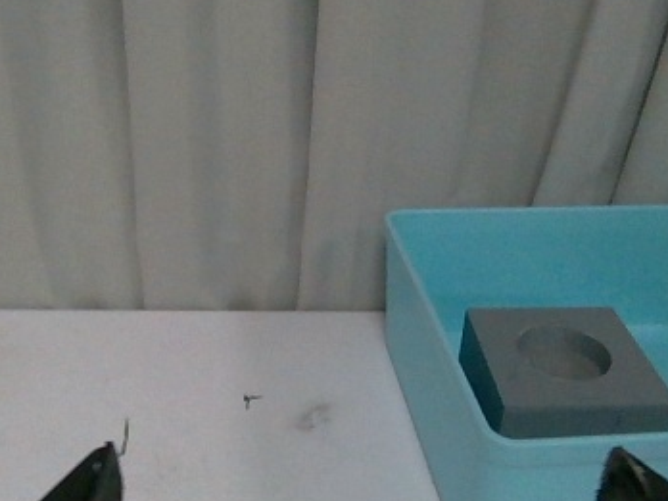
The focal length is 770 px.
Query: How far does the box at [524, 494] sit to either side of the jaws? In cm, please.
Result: Right by 10.6 cm.
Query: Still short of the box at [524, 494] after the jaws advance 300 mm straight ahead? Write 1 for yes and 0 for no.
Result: 0
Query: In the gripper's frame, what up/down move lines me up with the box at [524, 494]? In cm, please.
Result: Down by 18.4 cm.
